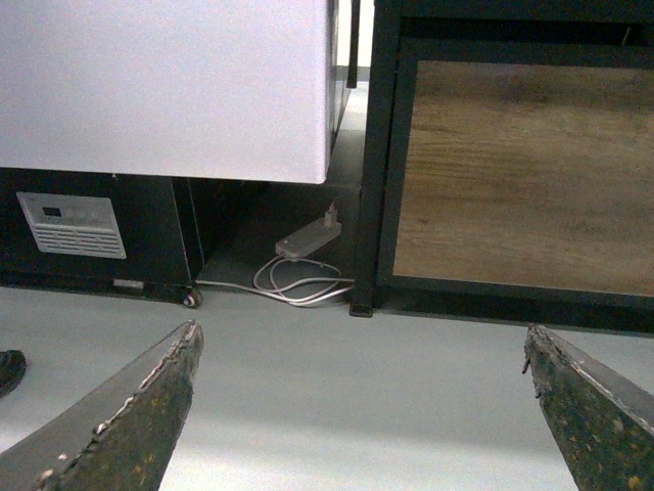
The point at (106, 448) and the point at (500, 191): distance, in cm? The distance is about 77.3 centimetres.
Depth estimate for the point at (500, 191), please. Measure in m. Somewhere near 0.738 metres.
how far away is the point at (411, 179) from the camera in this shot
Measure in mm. About 743 millimetres from the camera.
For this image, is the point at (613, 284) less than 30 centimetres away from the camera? No.
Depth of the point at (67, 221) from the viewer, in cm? Estimated at 87.7 centimetres.
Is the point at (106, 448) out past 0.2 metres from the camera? No.
